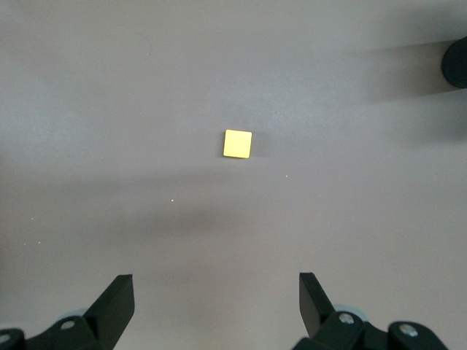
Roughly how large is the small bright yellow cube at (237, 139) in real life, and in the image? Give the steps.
Actual size ~ 5.0 cm
Edge pixels: (236, 156), (239, 130)
Apparent size = sqrt((239 - 236)**2 + (156 - 130)**2) = 26 px
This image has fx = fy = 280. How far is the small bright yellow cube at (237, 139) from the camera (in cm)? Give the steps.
Depth = focal length * actual size / apparent size = 280 * 5.0 / 26 = 53.8 cm
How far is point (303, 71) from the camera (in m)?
0.558
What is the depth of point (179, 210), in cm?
60.4
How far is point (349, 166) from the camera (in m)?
0.584
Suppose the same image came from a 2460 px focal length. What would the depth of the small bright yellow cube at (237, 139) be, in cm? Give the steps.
Depth = focal length * actual size / apparent size = 2460 * 5.0 / 26 = 473.1 cm
